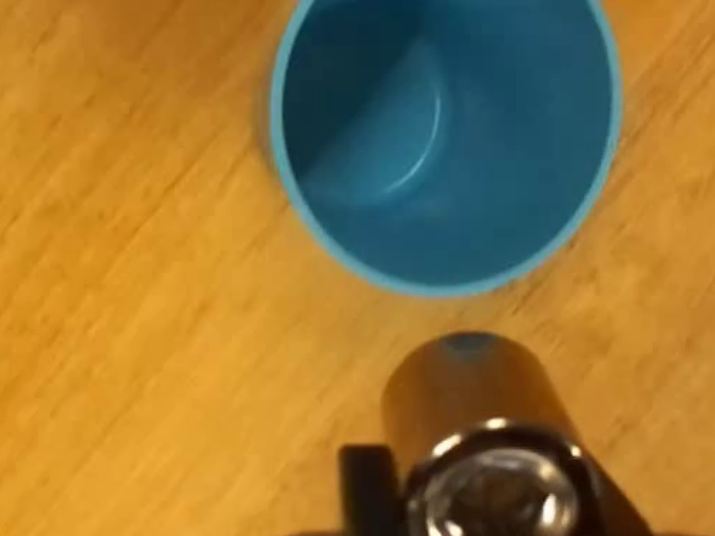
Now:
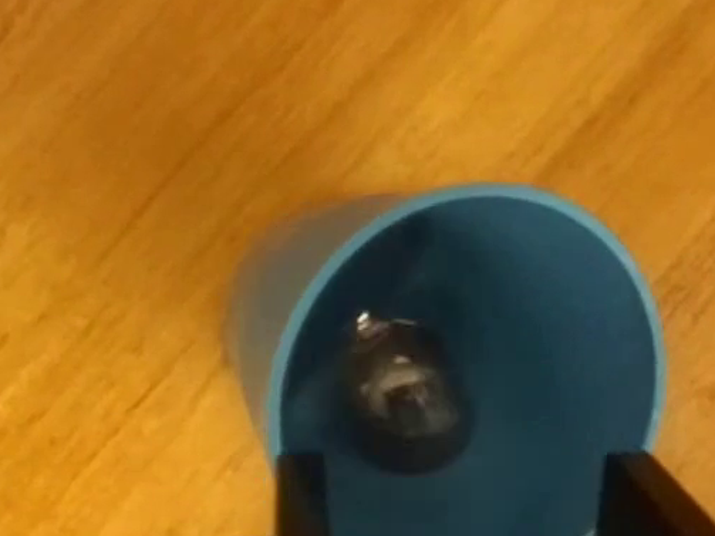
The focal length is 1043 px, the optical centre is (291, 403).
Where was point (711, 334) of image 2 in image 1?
[691, 133]
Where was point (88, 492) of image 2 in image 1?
[132, 265]
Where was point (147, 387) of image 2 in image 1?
[183, 168]
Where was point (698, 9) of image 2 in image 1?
out of view
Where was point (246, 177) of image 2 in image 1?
out of view
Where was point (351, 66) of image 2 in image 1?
out of view
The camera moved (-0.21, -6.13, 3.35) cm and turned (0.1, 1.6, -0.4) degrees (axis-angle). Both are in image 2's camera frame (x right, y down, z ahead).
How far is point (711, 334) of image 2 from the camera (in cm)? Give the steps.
In image 1: (691, 133)
Lens distortion: small
With the camera's turn undone = (691, 133) rotated by (-0.1, -1.6, 0.4) degrees = (660, 140)
Disparity in y = 140 - 334 = -194 px
Pixels from centre = 140 - 403 = -263 px
Depth = (focal length * move down - pixels from centre * move ahead) / disparity = (1043 * (-6.13) - (-263) * 3.35) / (-194) = (-6393.59 - (-881.05)) / (-194) = -5512.54 / (-194) = 28.4 cm
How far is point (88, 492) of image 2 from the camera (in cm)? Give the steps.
In image 1: (132, 265)
Lens distortion: small
With the camera's turn undone = (132, 265) rotated by (-0.1, -1.6, 0.4) degrees = (103, 265)
Disparity in y = 265 - 492 = -227 px
Pixels from centre = 265 - 403 = -138 px
Depth = (focal length * move down - pixels from centre * move ahead) / disparity = (1043 * (-6.13) - (-138) * 3.35) / (-227) = (-6393.59 - (-462.3)) / (-227) = -5931.29 / (-227) = 26.1 cm
